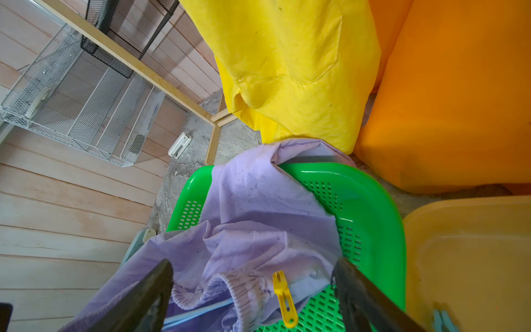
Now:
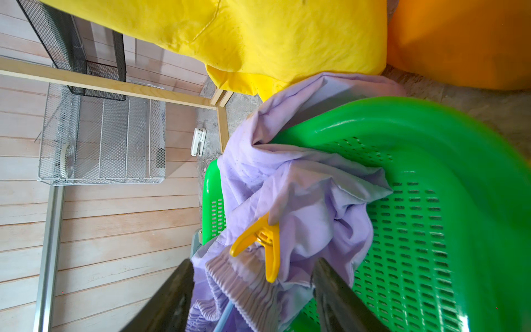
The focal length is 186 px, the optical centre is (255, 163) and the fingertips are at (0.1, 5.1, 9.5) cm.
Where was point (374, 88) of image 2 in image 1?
[344, 161]
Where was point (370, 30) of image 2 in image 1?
[351, 131]
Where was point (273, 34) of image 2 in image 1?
[308, 109]
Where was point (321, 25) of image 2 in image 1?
[332, 117]
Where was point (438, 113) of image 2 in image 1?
[378, 188]
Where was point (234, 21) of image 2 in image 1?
[279, 85]
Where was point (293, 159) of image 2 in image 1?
[288, 183]
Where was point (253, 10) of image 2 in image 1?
[306, 96]
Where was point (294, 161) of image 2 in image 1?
[289, 185]
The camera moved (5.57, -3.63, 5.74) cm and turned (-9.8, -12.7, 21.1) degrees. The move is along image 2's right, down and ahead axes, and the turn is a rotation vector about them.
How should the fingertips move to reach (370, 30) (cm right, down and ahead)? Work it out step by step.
Same point in image 1: (351, 131)
Lens distortion: small, but non-square pixels can throw off triangulation
Depth by eye ≈ 12.2 cm
Right of the camera ≈ 7.6 cm
Down from the camera ≈ -8.2 cm
Offset = (right, down, depth) - fingertips = (7.6, -8.2, 12.2) - (0.1, 5.1, 9.5) = (7.5, -13.3, 2.7) cm
Between the fingers? no
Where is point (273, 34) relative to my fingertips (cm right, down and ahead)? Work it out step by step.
Same point in image 1: (308, 109)
Lens distortion: small, but non-square pixels can throw off triangulation
Depth by eye ≈ 10.9 cm
Right of the camera ≈ 1.1 cm
Down from the camera ≈ -7.1 cm
Offset = (right, down, depth) - fingertips = (1.1, -7.1, 10.9) - (0.1, 5.1, 9.5) = (1.0, -12.2, 1.4) cm
Between the fingers? no
